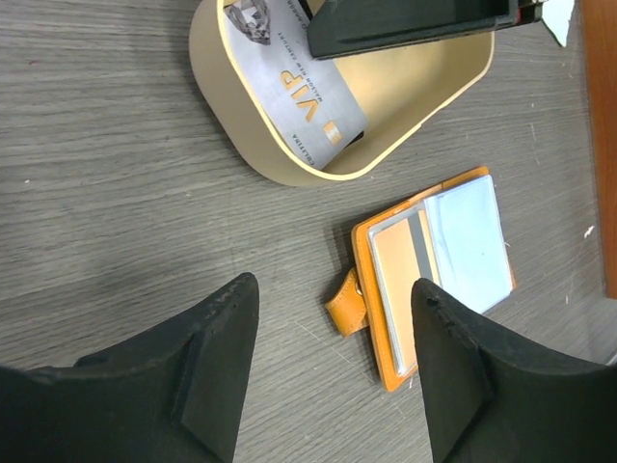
Question: Compare the surface at (437, 75) with the surface at (539, 284): which one is closer to the camera?
Answer: surface at (437, 75)

Question: Checking: how far is the surface at (304, 414) from my camera right now, in cm? Number only.
Answer: 22.0

Question: Depth-wise, the surface at (511, 257) or the surface at (260, 199): which comes first?
Answer: surface at (260, 199)

Question: Depth comparison between the surface at (287, 137) and the surface at (83, 224): which is farther?
Answer: surface at (287, 137)

